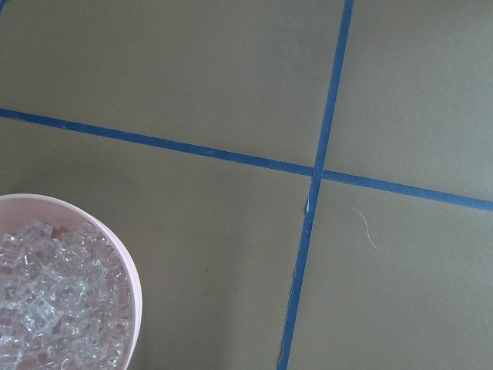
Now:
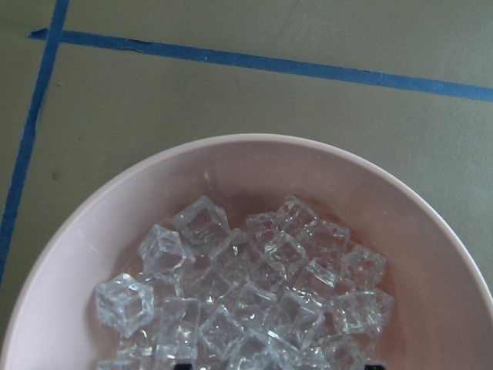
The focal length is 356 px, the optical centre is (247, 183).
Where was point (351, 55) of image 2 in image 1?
[157, 128]
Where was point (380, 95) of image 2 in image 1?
[172, 155]
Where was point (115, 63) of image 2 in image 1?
[8, 127]
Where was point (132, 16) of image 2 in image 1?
[21, 96]
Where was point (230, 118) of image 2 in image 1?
[75, 166]
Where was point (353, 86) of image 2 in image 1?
[155, 149]
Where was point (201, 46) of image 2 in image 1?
[62, 118]
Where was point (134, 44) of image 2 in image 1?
[21, 115]
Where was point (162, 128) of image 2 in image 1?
[33, 170]
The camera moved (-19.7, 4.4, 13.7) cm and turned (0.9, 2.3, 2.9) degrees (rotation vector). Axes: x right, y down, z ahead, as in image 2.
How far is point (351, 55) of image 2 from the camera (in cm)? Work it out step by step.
Same point in image 1: (157, 128)
Lens distortion: small
With the camera's turn undone = (157, 128) rotated by (-0.9, -2.3, -2.9) degrees = (139, 138)
Parallax in x = 139 - 351 = -212 px
Pixels from centre = 139 - 247 = -108 px
Depth = (focal length * move right - pixels from centre * move ahead) / parallax = (356 * (-19.7) - (-108) * 13.7) / (-212) = (-7013.2 - (-1479.6)) / (-212) = -5533.6 / (-212) = 26.1 cm
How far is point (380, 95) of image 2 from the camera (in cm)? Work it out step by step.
Same point in image 1: (172, 155)
Lens distortion: small
With the camera's turn undone = (172, 155) rotated by (-0.9, -2.3, -2.9) degrees = (156, 165)
Parallax in x = 156 - 380 = -224 px
Pixels from centre = 156 - 247 = -91 px
Depth = (focal length * move right - pixels from centre * move ahead) / parallax = (356 * (-19.7) - (-91) * 13.7) / (-224) = (-7013.2 - (-1246.7)) / (-224) = -5766.5 / (-224) = 25.7 cm
